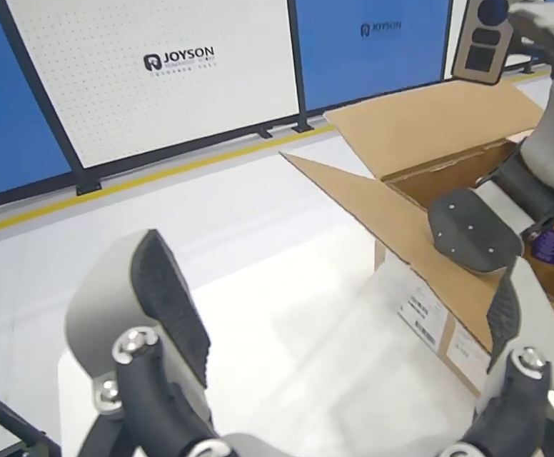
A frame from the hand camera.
Estimate the distance from the camera to pixel column 303, row 131.
A. 44.9 feet
B. 14.8 feet
C. 8.5 feet
D. 25.8 feet
=> C
In terms of distance from the camera, does pixel column 350, row 376 exceed pixel column 516, row 118?
A. Yes
B. No
=> B
Which is further into the scene, pixel column 300, row 237 or pixel column 298, row 272?
A. pixel column 298, row 272
B. pixel column 300, row 237
=> B
Camera distance of pixel column 91, row 43?
A. 3.0 feet
B. 6.4 feet
=> B
